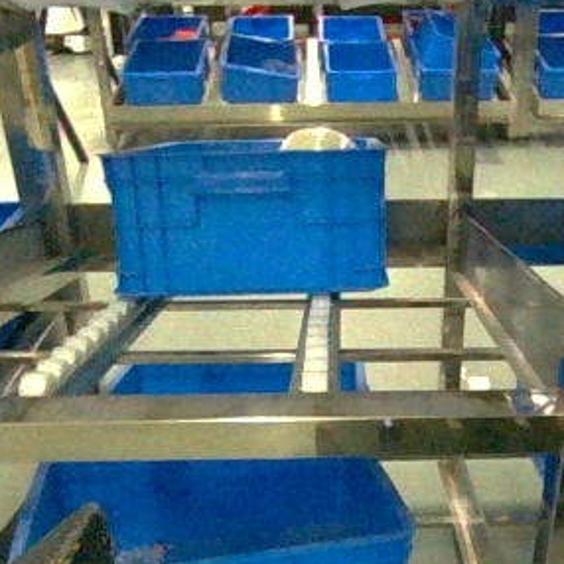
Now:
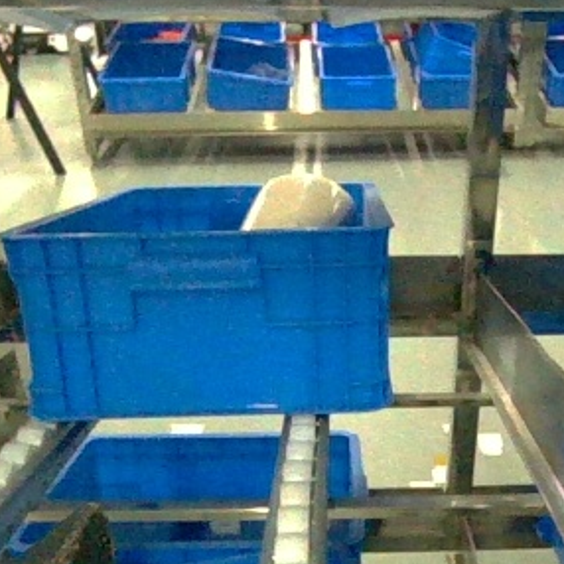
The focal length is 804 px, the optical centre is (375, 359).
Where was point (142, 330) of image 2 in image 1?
[202, 226]
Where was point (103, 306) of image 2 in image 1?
[173, 207]
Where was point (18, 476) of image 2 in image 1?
[113, 328]
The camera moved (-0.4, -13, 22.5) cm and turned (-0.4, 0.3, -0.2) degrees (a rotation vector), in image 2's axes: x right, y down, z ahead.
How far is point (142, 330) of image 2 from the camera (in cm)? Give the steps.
In image 1: (202, 226)
Lens distortion: small
With the camera's turn undone = (202, 226) rotated by (0.4, -0.3, 0.2) degrees = (198, 219)
Parallax in y = 219 - 330 = -111 px
Pixels from centre = 219 - 359 = -140 px
Depth = (focal length * move down - pixels from centre * move ahead) / parallax = (804 * (-13) - (-140) * 22.5) / (-111) = (-10452 - (-3150)) / (-111) = -7302 / (-111) = 65.8 cm
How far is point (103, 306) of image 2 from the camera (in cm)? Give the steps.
In image 1: (173, 207)
Lens distortion: small
With the camera's turn undone = (173, 207) rotated by (0.4, -0.3, 0.2) degrees = (169, 200)
Parallax in y = 200 - 306 = -106 px
Pixels from centre = 200 - 359 = -159 px
Depth = (focal length * move down - pixels from centre * move ahead) / parallax = (804 * (-13) - (-159) * 22.5) / (-106) = (-10452 - (-3577.5)) / (-106) = -6874.5 / (-106) = 64.9 cm
